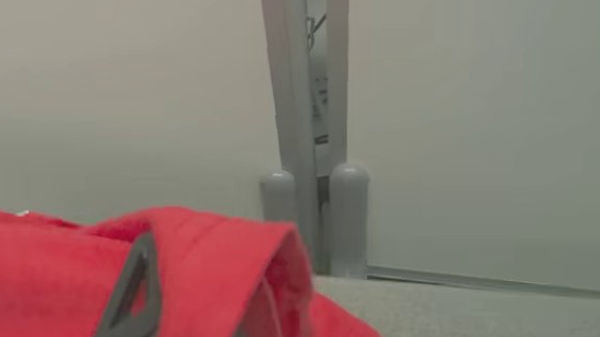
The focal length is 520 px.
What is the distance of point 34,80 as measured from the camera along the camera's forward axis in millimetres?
510

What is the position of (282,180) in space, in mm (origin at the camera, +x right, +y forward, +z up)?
(-20, 564, -12)

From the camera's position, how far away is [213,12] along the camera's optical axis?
0.453 metres

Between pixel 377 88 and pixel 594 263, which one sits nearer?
pixel 377 88

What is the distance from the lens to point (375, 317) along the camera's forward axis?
28.1 centimetres

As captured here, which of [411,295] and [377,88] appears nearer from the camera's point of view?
[411,295]

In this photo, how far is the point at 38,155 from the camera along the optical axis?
0.581 metres

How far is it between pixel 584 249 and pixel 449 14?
0.966 ft

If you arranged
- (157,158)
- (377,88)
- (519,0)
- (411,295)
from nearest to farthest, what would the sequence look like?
(411,295)
(519,0)
(377,88)
(157,158)

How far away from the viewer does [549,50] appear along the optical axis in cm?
46.1

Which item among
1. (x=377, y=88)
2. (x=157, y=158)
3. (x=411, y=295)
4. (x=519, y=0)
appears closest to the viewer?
(x=411, y=295)

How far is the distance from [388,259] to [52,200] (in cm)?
42.6

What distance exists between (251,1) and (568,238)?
15.37 inches

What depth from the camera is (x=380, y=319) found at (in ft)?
0.919

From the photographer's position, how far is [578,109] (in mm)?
493

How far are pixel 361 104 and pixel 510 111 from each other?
4.74 inches

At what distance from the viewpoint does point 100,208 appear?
0.630 metres

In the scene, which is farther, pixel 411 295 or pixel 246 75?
pixel 246 75

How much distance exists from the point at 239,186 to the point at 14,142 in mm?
278

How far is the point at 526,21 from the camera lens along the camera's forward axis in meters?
0.449

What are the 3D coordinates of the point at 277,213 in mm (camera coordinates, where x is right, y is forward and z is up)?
(-26, 592, -50)

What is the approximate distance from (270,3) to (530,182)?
0.965 feet

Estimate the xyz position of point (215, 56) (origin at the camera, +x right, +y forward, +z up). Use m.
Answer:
(-0.078, 0.480, 0.103)
